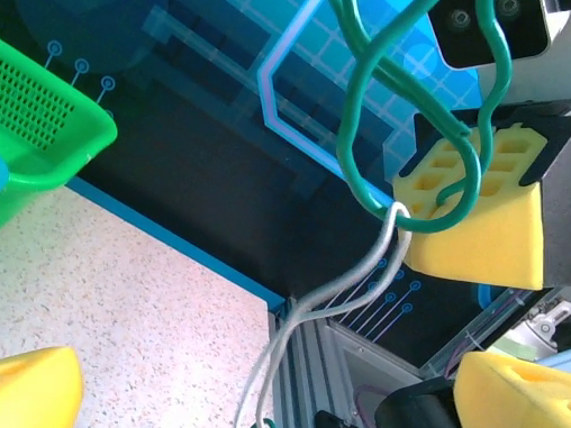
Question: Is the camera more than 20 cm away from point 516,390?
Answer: No

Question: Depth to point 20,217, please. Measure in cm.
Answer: 44.0 cm

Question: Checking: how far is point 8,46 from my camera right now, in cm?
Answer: 50.2 cm

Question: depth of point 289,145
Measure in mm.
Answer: 594 mm

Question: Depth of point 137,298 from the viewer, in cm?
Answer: 46.2 cm

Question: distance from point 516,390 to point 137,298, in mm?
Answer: 438 mm

